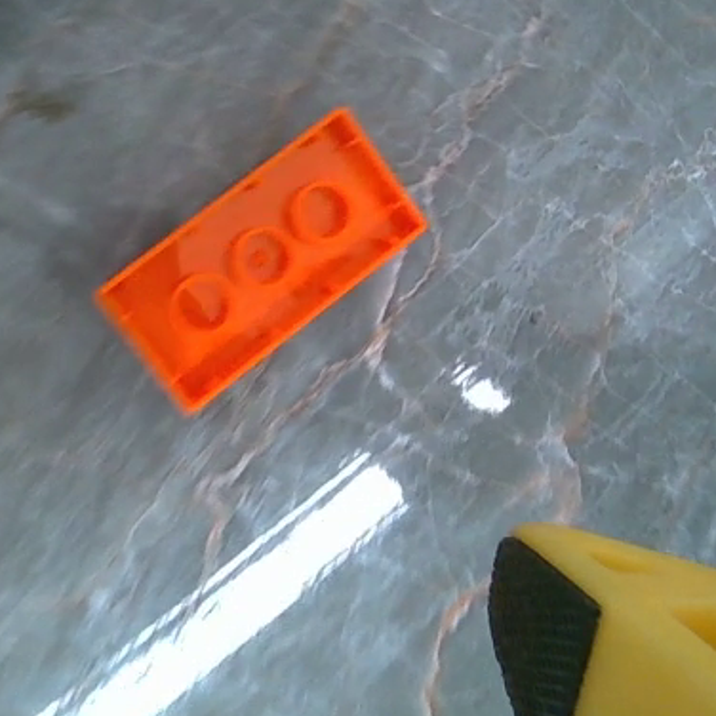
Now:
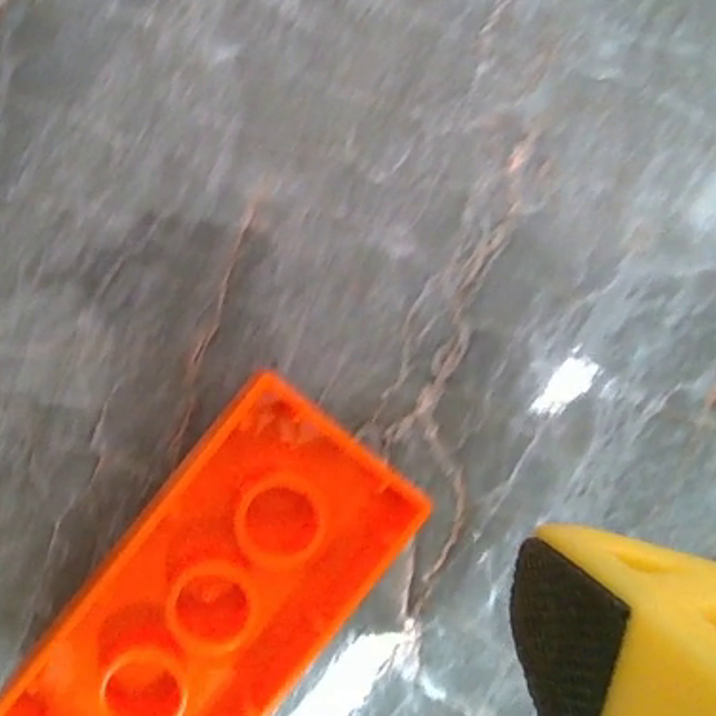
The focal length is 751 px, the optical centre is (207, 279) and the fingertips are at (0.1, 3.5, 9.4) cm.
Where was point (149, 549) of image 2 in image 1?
[229, 206]
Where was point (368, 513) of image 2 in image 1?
[381, 223]
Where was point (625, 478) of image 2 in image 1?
[547, 268]
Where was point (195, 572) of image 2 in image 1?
[258, 230]
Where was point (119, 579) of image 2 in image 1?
[203, 222]
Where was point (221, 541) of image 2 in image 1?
[280, 214]
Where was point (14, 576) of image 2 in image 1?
[116, 223]
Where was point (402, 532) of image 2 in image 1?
[402, 239]
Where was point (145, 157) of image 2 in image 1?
out of view
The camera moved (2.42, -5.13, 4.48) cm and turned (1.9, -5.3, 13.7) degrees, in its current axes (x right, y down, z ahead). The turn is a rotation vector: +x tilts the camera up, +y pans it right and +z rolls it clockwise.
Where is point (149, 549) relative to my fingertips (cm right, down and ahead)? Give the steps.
In image 1: (229, 206)
Lens distortion: small
Without the rotation = (229, 206) rotated by (-1.9, 5.3, -13.7) degrees = (283, 219)
Shift in y = 219 - 549 = -330 px
Pixels from centre = 219 - 279 = -60 px
Depth = (focal length × move down - pixels from centre × move ahead) / shift = (751 × (-5.13) - (-60) × 4.48) / (-330) = (-3852.63 - (-268.8)) / (-330) = -3583.83 / (-330) = 10.9 cm
Right of the camera = (x - centre x) × depth / focal length = (149 - 207) × 10.9 / 751 = -0.8 cm
Down from the camera = (y - centre y) × depth / focal length = (549 - 279) × 10.9 / 751 = 3.9 cm
From the fingertips = (right, down, depth) - fingertips = (-0.8, 3.9, 10.9) - (0.1, 3.5, 9.4) = (-0.9, 0.4, 1.5) cm
Is that point where the fingertips would close? maybe
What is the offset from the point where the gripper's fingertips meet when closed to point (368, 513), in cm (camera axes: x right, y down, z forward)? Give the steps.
In image 1: (381, 223)
Lens distortion: small
Without the rotation = (381, 223) rotated by (-1.9, 5.3, -13.7) degrees = (439, 198)
Shift in y = 198 - 513 = -315 px
Pixels from centre = 198 - 279 = -81 px
Depth = (focal length × move down - pixels from centre × move ahead) / shift = (751 × (-5.13) - (-81) × 4.48) / (-315) = (-3852.63 - (-362.88)) / (-315) = -3489.75 / (-315) = 11.1 cm
Right of the camera = (x - centre x) × depth / focal length = (368 - 207) × 11.1 / 751 = 2.4 cm
Down from the camera = (y - centre y) × depth / focal length = (513 - 279) × 11.1 / 751 = 3.5 cm
From the fingertips = (right, down, depth) - fingertips = (2.4, 3.5, 11.1) - (0.1, 3.5, 9.4) = (2.3, 0.0, 1.7) cm
Is that point where the fingertips would close? no
